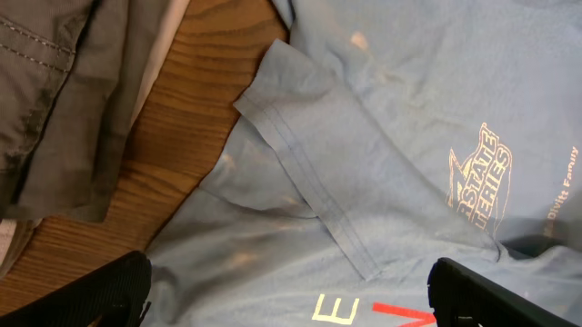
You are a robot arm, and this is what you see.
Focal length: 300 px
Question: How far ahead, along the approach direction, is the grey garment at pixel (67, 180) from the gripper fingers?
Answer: 0.043 m

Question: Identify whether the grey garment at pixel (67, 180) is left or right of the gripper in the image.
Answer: Left

